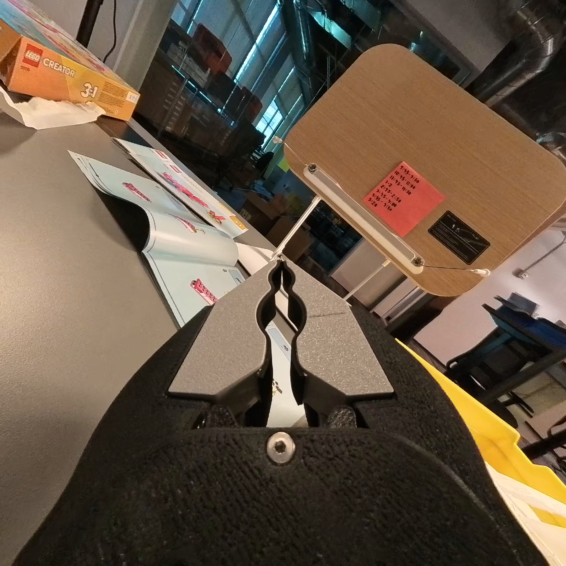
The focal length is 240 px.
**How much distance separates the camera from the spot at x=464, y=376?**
Close to 2.13 m.

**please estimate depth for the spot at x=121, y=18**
Estimated at 2.28 m.

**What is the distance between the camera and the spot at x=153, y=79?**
It's roughly 2.87 m from the lens.

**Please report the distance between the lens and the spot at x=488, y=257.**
Roughly 0.31 m from the viewpoint.

